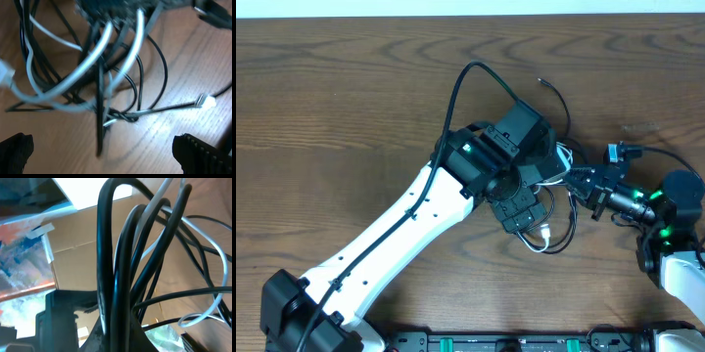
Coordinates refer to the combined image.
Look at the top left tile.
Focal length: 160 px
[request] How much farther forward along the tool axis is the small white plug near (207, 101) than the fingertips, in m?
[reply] 0.165 m
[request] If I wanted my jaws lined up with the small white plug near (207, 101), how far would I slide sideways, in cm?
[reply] right by 18.3 cm
